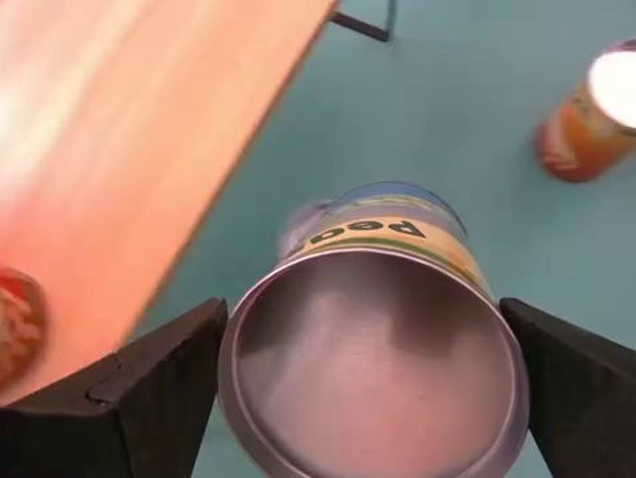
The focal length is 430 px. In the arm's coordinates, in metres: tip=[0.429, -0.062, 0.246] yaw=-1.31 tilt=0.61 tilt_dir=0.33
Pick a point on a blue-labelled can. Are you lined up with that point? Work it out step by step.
Blue-labelled can: at (375, 337)
Spot straight below the gripper: (363, 317)
Error right in the image ≈ 0.003 m
Error up in the image ≈ -0.005 m
Image right, in the arm's axes = (cos(yaw), sin(yaw)) = (cos(-1.31), sin(-1.31)) = (0.258, -0.966)
Image up, in the arm's axes = (-sin(yaw), cos(yaw)) = (0.966, 0.258)
Move = error right × image right + error up × image up = 0.003 × (0.258, -0.966) + (-0.005) × (0.966, 0.258) = (-0.004, -0.004) m
New position = tip + move = (0.429, -0.062) + (-0.004, -0.004) = (0.425, -0.066) m
Length of the move = √((-0.004)² + (-0.004)²) = 0.006 m
Lined up (within 0.02 m)? 0.006 < 0.02, so yes
